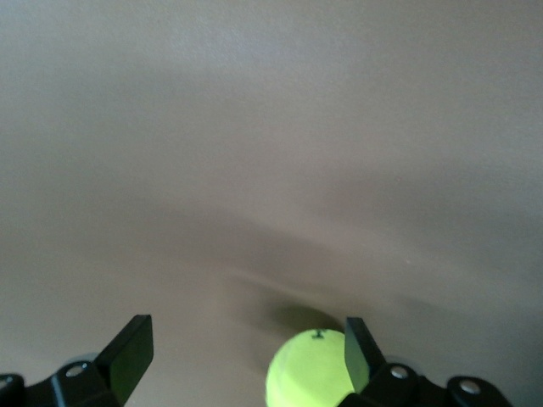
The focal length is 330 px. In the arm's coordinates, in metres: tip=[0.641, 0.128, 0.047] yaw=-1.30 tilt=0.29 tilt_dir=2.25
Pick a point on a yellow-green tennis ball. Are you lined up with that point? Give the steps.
Yellow-green tennis ball: pixel (308, 375)
Going straight down, the gripper lands at: (276, 280)
Gap right in the picture ~ 0.029 m
Gap up in the picture ~ -0.023 m
Picture right, in the arm's axes = (cos(yaw), sin(yaw)) = (cos(-1.30), sin(-1.30)) = (0.267, -0.964)
Picture up, in the arm's axes = (-sin(yaw), cos(yaw)) = (0.964, 0.267)
Move = gap right * picture right + gap up * picture up = 0.029 * (0.267, -0.964) + (-0.023) * (0.964, 0.267) = (-0.014, -0.034) m
Goal = tip + move = (0.641, 0.128) + (-0.014, -0.034) = (0.627, 0.094) m
Length of the move = sqrt((-0.014)**2 + (-0.034)**2) = 0.037 m
Lined up (within 0.02 m)? 0.037 >= 0.02, so no
